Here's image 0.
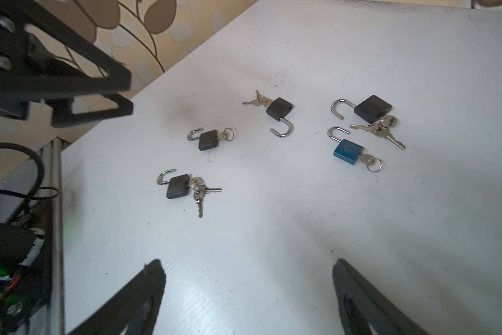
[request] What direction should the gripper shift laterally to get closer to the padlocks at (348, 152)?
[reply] right
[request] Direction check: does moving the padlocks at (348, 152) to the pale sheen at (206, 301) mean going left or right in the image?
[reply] left
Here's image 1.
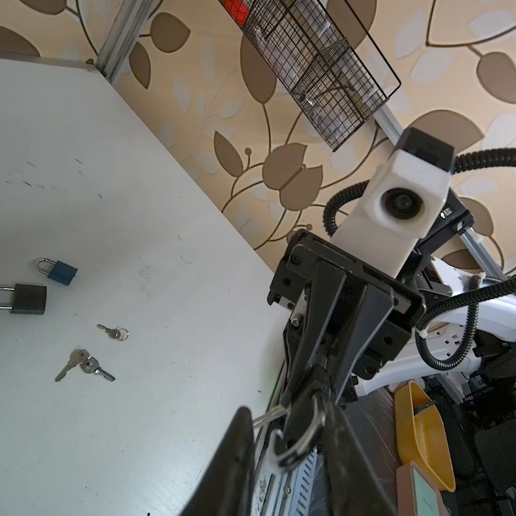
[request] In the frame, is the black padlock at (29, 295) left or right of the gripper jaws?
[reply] left
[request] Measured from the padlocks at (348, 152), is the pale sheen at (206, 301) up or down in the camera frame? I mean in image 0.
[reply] down
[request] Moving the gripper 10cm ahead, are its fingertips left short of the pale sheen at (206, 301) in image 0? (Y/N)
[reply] N
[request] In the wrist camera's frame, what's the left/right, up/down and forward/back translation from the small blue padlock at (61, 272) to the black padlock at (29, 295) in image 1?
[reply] left by 0.7cm, then down by 2.1cm, then back by 3.7cm
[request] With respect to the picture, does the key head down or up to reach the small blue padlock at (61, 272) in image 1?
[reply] up
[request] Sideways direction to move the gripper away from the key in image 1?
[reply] right
